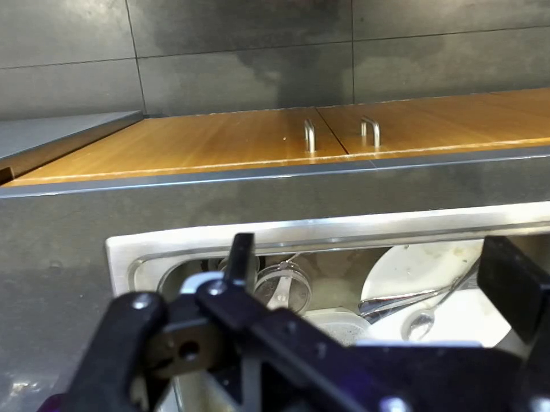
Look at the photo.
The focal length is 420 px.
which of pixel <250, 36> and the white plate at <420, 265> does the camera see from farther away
pixel <250, 36>
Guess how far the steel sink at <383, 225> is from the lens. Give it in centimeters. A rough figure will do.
approx. 41 centimeters
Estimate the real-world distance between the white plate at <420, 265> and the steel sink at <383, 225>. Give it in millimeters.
approx. 185 millimeters
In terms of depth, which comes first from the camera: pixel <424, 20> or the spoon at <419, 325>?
the spoon at <419, 325>
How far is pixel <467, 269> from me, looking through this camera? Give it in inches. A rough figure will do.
approx. 22 inches
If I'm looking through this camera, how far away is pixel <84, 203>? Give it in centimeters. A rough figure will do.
approx. 42 centimeters
